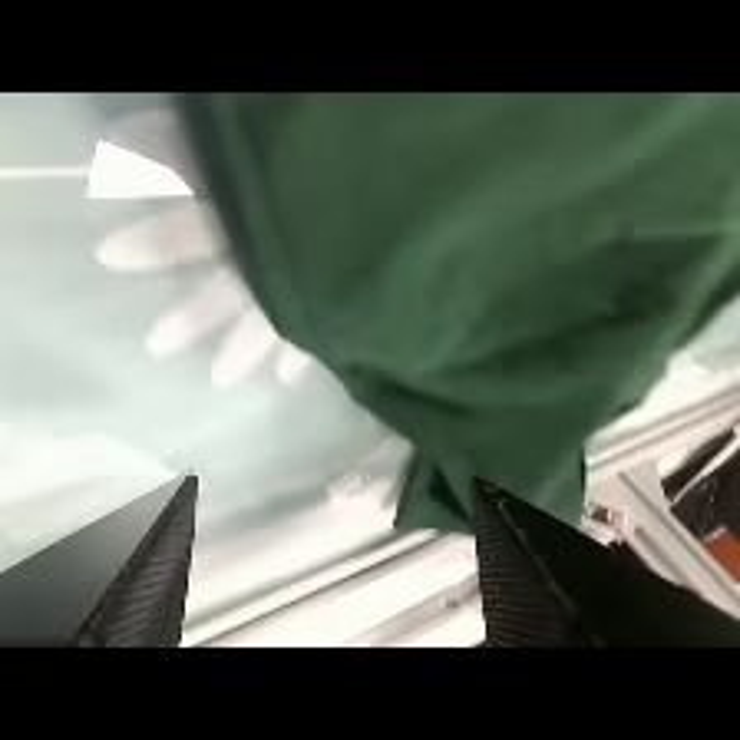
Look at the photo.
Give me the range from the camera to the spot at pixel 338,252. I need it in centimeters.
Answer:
Approximately 18.3 cm
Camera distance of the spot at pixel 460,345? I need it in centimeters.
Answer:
Approximately 25.3 cm
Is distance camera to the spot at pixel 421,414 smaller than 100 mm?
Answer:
No
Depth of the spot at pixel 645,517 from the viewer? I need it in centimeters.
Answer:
Approximately 42.8 cm
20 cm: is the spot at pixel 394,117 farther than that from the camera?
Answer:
No
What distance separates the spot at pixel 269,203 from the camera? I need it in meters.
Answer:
Approximately 0.158 m
